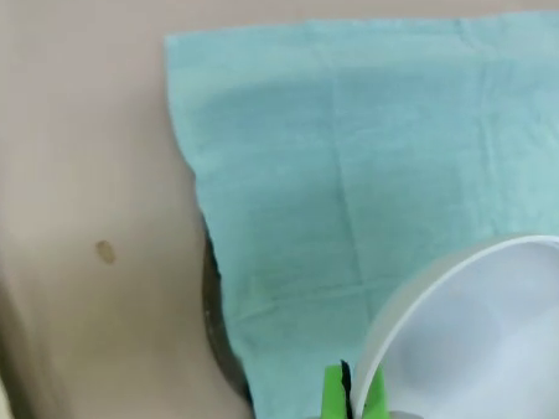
Could you tell me how far apart pixel (450, 70) and pixel (341, 17) really are, in centimeters? -> Close to 8.6 centimeters.
how far between pixel (210, 246) and pixel (156, 191)
(Unit: centimeters) -> ~4.9 centimeters
Pixel (434, 179) from pixel (425, 386), distance, in centimeters? -> I get 18.5 centimeters.
Is the gap between the camera and pixel (434, 179) smaller than 23 centimeters? (Y/N) -> N
Which is closer: pixel (156, 191), pixel (425, 386)? -> Closer: pixel (425, 386)
So how far away from us is pixel (317, 350) in this picture, in centimeters? -> Pixel (317, 350) sits about 29.5 centimeters away.
Report the depth value at pixel (341, 17). (Unit: centimeters) -> It's about 29.4 centimeters away.
